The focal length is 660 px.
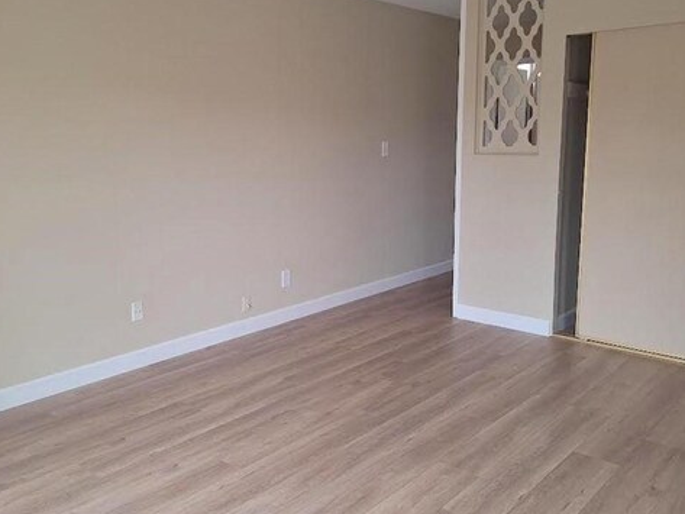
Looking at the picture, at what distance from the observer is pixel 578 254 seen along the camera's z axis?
4.77 metres

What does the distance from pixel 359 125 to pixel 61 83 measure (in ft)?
8.37

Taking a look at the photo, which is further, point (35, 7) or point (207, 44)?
point (207, 44)

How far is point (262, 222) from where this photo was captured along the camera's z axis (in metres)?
4.62

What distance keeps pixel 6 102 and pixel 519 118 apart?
3.23 m

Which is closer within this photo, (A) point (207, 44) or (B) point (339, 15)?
(A) point (207, 44)

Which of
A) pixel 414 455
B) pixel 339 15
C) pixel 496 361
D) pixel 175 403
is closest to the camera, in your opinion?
pixel 414 455

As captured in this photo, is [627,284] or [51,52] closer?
[51,52]

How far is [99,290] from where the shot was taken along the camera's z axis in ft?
12.1

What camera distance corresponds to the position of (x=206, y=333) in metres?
4.34

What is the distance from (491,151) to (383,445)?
2506 millimetres

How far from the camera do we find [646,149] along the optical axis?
13.4ft

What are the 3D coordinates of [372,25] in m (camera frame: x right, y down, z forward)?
(0.25, -1.90, 5.32)

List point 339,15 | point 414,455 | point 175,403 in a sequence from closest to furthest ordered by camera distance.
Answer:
point 414,455, point 175,403, point 339,15

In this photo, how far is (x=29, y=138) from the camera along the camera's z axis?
3280mm

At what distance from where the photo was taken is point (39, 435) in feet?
10.2

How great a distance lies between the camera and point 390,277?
5922 millimetres

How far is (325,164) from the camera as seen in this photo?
5.08 meters

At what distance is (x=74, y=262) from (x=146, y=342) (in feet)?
2.32

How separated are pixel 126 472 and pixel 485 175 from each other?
3168 mm

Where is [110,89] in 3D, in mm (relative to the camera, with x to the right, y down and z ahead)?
(-1285, -932, 3594)

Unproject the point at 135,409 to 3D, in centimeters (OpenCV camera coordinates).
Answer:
(-107, 78, 339)

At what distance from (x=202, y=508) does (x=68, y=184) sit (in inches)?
74.5
